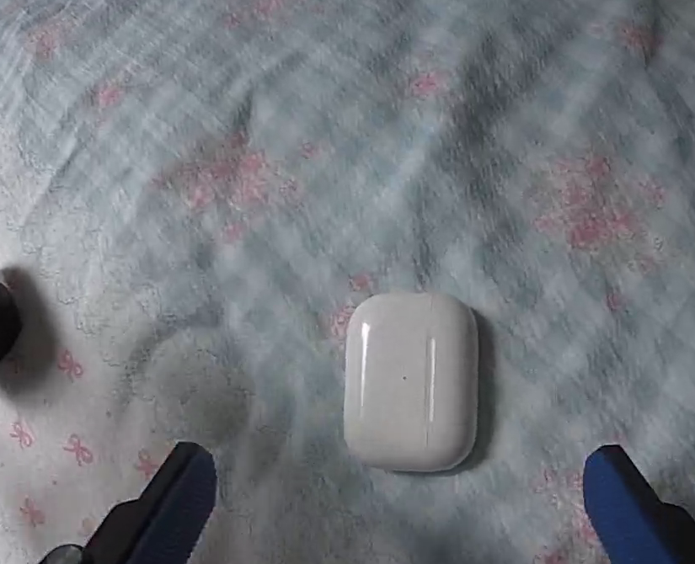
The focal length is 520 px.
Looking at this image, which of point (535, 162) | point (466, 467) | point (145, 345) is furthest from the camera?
point (145, 345)

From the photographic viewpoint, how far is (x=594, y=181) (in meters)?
0.174

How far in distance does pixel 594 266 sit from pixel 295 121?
13.2 centimetres

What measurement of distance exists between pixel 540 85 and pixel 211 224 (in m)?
0.146

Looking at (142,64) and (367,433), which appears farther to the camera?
(142,64)

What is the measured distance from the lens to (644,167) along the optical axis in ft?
0.560

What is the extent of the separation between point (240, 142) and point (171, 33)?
0.091 meters

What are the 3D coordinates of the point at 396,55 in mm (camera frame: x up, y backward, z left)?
(97, -205, -19)

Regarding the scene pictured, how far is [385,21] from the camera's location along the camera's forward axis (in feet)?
0.692

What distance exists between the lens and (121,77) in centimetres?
24.1

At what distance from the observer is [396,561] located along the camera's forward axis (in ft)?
0.512

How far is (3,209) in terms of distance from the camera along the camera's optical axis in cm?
24.1

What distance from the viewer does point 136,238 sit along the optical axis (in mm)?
215

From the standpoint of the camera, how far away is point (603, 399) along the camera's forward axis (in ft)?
0.502

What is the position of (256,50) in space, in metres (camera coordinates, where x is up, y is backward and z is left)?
(0.110, -0.225, 0.044)

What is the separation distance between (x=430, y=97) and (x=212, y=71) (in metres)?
0.106

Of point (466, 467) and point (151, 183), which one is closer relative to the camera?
point (466, 467)
